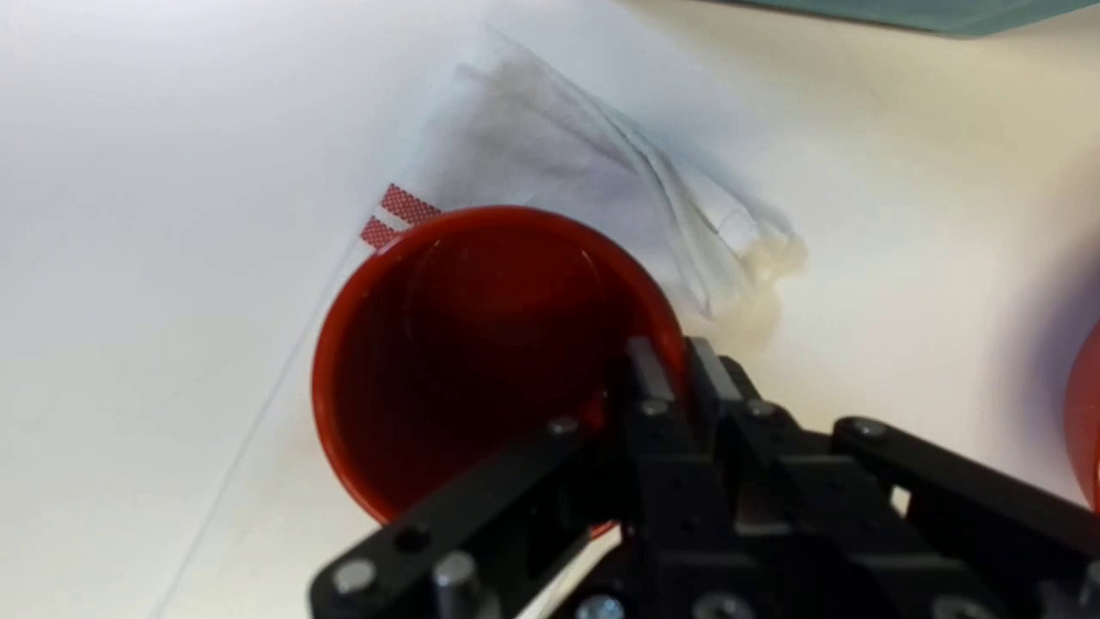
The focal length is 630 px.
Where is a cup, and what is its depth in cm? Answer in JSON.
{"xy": [506, 284], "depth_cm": 21.3}
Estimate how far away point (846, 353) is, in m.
0.259
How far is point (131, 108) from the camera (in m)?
0.244
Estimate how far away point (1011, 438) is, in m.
0.267
